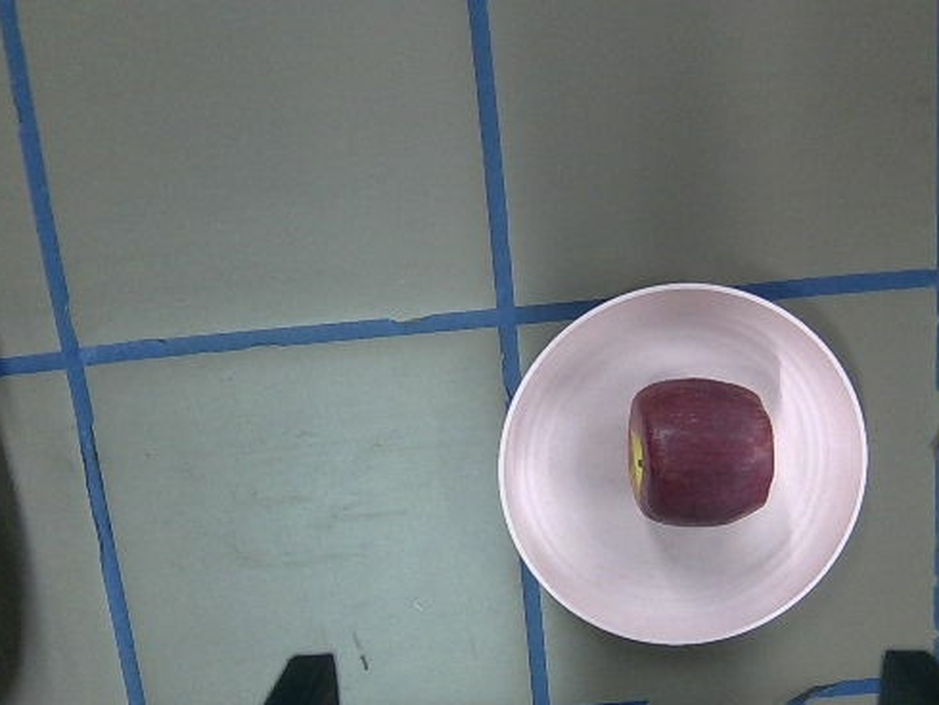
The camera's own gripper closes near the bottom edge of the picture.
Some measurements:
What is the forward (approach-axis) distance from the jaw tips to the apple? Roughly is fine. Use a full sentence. The apple lies ahead of the gripper tips, along the gripper axis, by 27 cm.
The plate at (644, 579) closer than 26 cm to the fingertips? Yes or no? No.
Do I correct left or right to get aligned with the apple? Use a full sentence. The side of the gripper that the apple is on is the right.
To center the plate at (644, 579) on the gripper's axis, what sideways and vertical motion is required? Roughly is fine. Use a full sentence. The in-plane displacement from the gripper axis to the plate at (644, 579) amounts to 4 cm to the right and 10 cm down.
